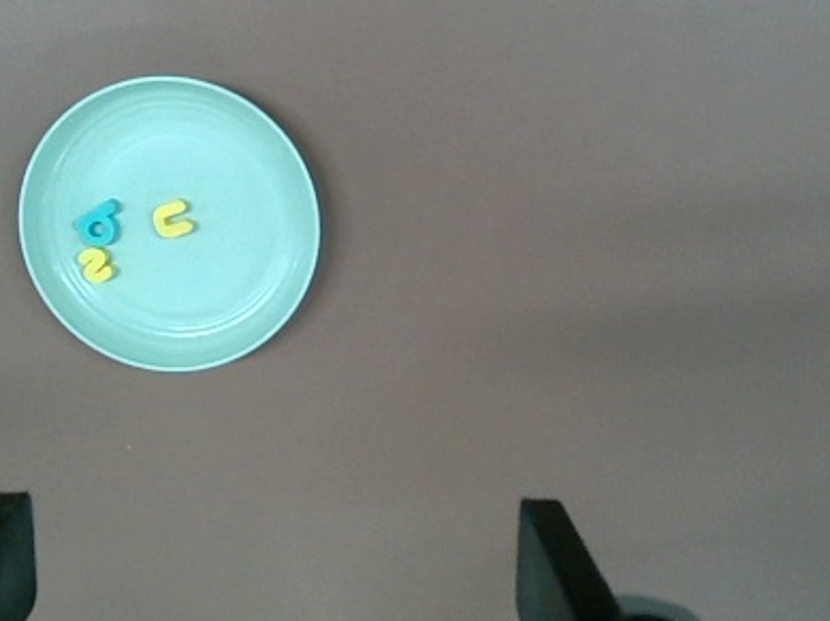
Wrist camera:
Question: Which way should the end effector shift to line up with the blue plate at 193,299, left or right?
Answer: left

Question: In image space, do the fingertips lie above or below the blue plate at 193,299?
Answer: below

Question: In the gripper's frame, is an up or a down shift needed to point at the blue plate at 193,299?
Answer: down

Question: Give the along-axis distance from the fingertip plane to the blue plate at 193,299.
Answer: 40.7 cm

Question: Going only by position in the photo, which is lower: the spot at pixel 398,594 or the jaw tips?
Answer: the spot at pixel 398,594

